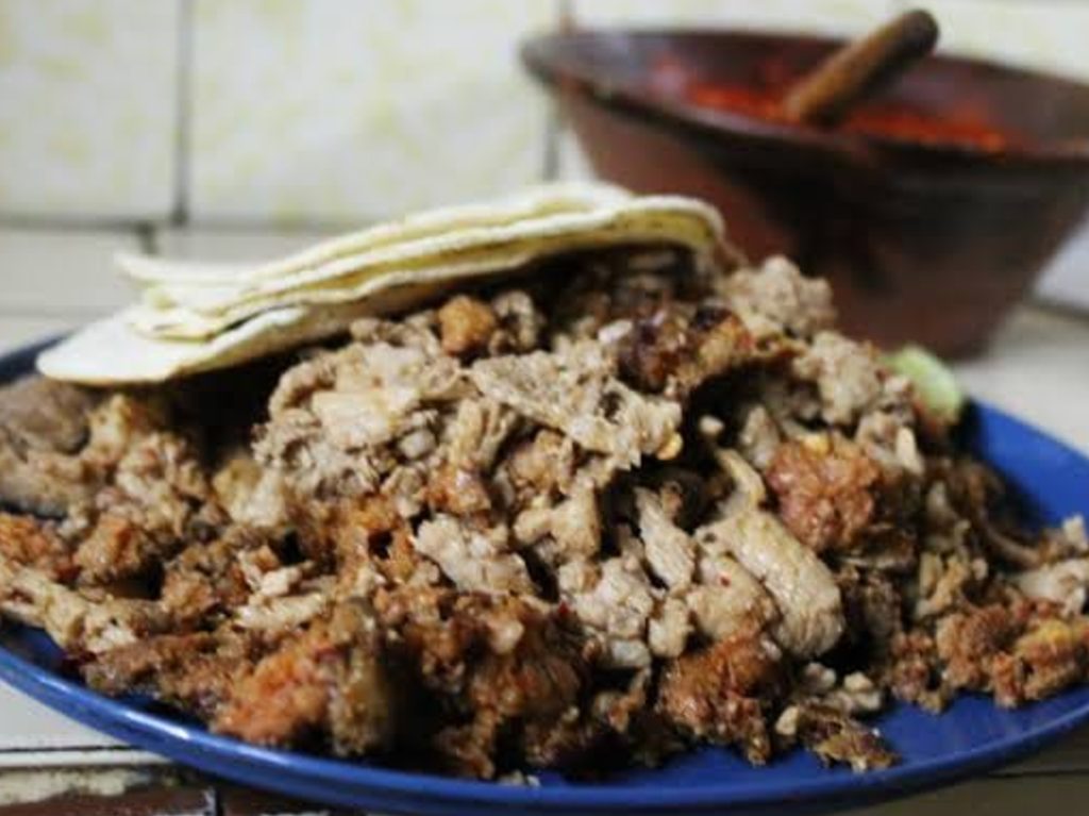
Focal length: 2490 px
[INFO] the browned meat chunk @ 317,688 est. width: 21mm.
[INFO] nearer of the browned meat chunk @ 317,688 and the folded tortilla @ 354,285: The browned meat chunk.
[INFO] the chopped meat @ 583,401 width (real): 18mm.
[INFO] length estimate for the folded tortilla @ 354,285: 139mm.
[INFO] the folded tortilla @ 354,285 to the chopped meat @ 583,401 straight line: 54mm.
